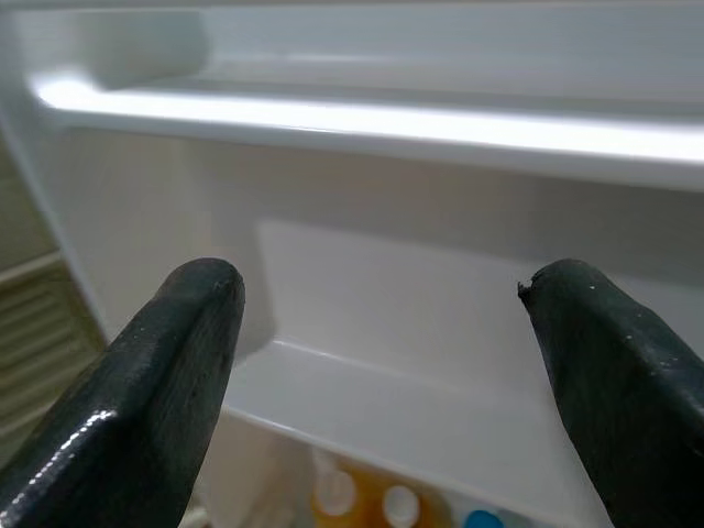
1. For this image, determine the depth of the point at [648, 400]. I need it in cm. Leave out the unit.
6.3
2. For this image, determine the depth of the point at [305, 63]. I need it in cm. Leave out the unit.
20.5
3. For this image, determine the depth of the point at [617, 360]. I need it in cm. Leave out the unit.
6.9
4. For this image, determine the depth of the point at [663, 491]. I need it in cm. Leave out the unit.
6.1
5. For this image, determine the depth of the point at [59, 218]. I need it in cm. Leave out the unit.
21.1
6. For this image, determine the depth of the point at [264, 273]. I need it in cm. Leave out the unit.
29.0
